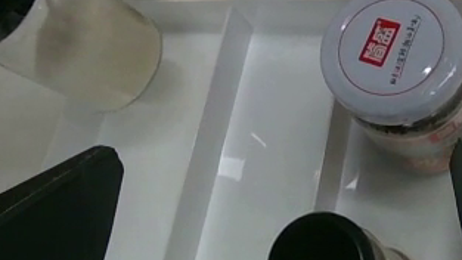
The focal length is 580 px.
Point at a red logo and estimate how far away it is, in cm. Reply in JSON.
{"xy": [384, 31], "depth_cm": 24.3}
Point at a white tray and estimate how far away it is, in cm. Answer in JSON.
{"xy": [236, 142], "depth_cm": 36.0}
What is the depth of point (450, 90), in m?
0.231
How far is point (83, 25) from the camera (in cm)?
30.3
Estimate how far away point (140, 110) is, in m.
0.398
